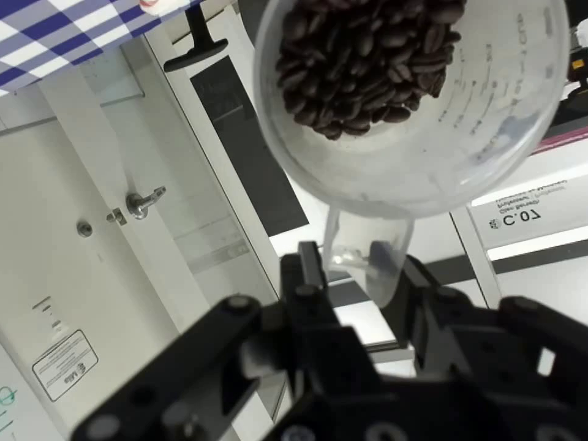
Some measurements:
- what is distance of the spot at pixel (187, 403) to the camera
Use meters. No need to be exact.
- Around 0.1 metres
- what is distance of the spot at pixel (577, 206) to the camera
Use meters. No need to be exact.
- Around 2.4 metres
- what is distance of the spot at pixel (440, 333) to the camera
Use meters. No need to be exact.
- Around 0.1 metres
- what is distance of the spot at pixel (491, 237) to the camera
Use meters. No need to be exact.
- Around 2.6 metres
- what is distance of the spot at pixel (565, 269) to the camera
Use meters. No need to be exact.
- Around 2.6 metres
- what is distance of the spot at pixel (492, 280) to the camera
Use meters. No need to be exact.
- Around 2.7 metres
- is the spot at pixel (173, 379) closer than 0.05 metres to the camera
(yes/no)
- No
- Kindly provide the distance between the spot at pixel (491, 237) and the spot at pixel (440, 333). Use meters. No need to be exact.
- Around 2.7 metres
